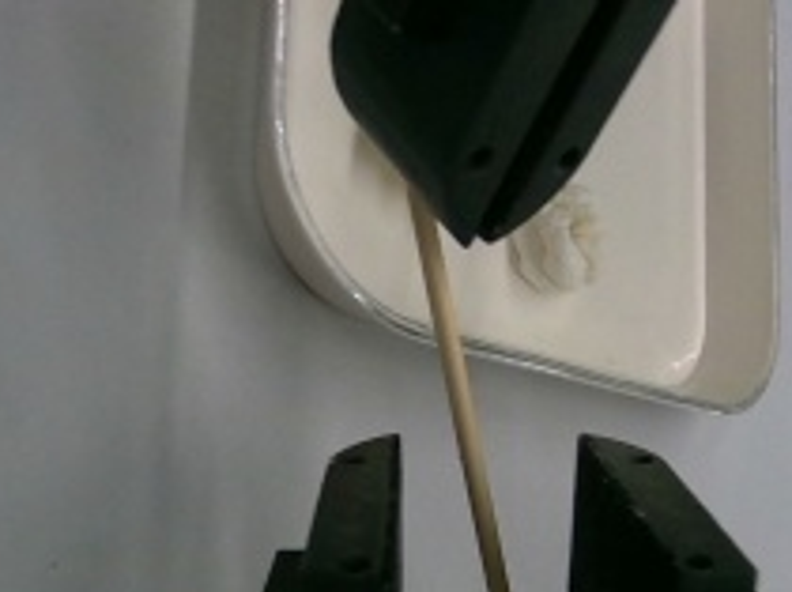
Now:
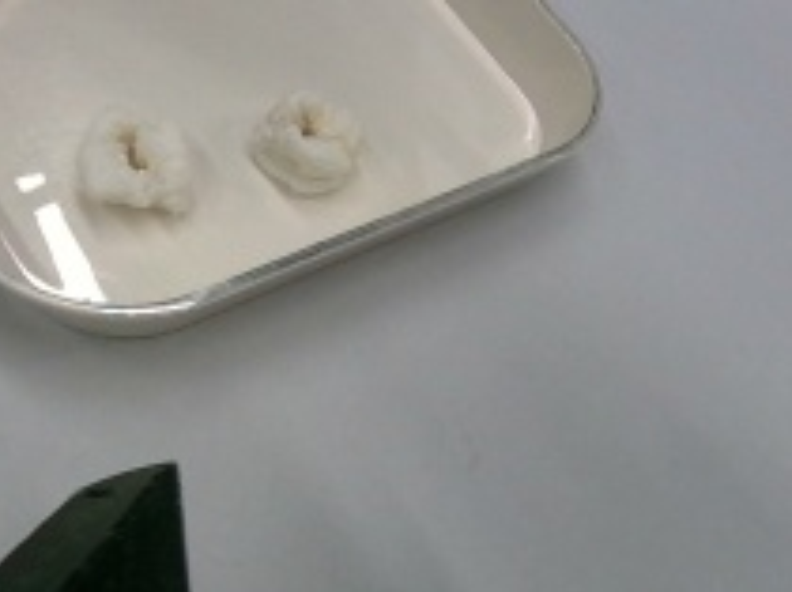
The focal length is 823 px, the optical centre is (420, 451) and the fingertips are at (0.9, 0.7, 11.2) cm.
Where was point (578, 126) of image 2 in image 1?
[733, 397]
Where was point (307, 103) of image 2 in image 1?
[589, 210]
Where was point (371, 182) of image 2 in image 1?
[573, 306]
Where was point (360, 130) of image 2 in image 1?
[604, 266]
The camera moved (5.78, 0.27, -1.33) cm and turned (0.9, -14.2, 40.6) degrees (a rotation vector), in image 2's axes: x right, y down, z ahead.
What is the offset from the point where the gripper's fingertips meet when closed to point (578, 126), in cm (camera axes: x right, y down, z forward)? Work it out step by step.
Match in image 1: (733, 397)
Lens distortion: small
Without the rotation = (733, 397) rotated by (-0.9, 14.2, -40.6) degrees = (850, 115)
Disparity in x = 850 − 578 = 272 px
Pixels from centre = 850 − 420 = 430 px
Depth = (focal length × move right − pixels from centre × move ahead) ÷ disparity = (823 × 5.78 − 430 × (-1.33)) ÷ 272 = (4756.94 − (-571.9)) ÷ 272 = 5328.84 ÷ 272 = 19.6 cm
Right of the camera = (x − centre x) × depth ÷ focal length = (578 − 420) × 19.6 ÷ 823 = 3.8 cm
Down from the camera = (y − centre y) × depth ÷ focal length = (126 − 451) × 19.6 ÷ 823 = -7.7 cm
From the fingertips = (right, down, depth) − fingertips = (3.8, -7.7, 19.6) − (0.9, 0.7, 11.2) = (2.9, -8.4, 8.4) cm
Between the fingers? no
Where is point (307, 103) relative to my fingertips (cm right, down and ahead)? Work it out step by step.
Match in image 1: (589, 210)
Lens distortion: small
Without the rotation = (589, 210) rotated by (-0.9, 14.2, -40.6) degrees = (586, 85)
Disparity in x = 586 − 307 = 279 px
Pixels from centre = 586 − 420 = 166 px
Depth = (focal length × move right − pixels from centre × move ahead) ÷ disparity = (823 × 5.78 − 166 × (-1.33)) ÷ 279 = (4756.94 − (-220.78)) ÷ 279 = 4977.72 ÷ 279 = 17.8 cm
Right of the camera = (x − centre x) × depth ÷ focal length = (307 − 420) × 17.8 ÷ 823 = -2.4 cm
Down from the camera = (y − centre y) × depth ÷ focal length = (103 − 451) × 17.8 ÷ 823 = -7.5 cm
From the fingertips = (right, down, depth) − fingertips = (-2.4, -7.5, 17.8) − (0.9, 0.7, 11.2) = (-3.3, -8.2, 6.6) cm
Between the fingers? no
